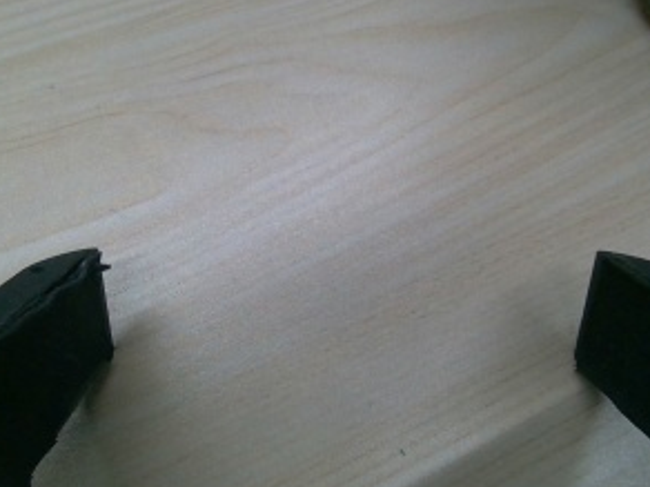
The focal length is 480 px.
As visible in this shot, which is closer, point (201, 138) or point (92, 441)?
point (92, 441)

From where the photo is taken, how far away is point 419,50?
13.5cm

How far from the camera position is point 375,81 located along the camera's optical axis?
0.424 ft

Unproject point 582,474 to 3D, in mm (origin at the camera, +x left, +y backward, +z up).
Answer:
(-47, -91, -43)

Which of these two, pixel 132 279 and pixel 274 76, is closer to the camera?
pixel 132 279

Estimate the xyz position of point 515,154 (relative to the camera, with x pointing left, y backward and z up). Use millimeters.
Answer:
(-47, -121, 22)

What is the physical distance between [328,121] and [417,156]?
0.02m

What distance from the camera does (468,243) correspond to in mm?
110

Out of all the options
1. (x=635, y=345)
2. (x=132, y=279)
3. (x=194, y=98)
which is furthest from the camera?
(x=194, y=98)

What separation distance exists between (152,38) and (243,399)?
0.334ft

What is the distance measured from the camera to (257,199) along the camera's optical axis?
11.2 centimetres

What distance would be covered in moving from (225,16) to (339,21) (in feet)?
0.11

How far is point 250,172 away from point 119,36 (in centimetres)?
6.0

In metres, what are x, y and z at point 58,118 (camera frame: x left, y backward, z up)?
(0.068, -0.119, 0.032)

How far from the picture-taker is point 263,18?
137 mm

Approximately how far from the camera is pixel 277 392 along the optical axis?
0.09 meters

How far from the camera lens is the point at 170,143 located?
118 mm

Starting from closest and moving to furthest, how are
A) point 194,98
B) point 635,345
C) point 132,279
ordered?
point 635,345, point 132,279, point 194,98

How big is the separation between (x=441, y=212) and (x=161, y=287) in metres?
0.07

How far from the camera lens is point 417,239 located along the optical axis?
0.360ft

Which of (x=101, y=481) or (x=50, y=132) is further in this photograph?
(x=50, y=132)

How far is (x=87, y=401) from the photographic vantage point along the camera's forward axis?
0.299 ft

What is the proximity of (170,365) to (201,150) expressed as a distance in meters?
0.05
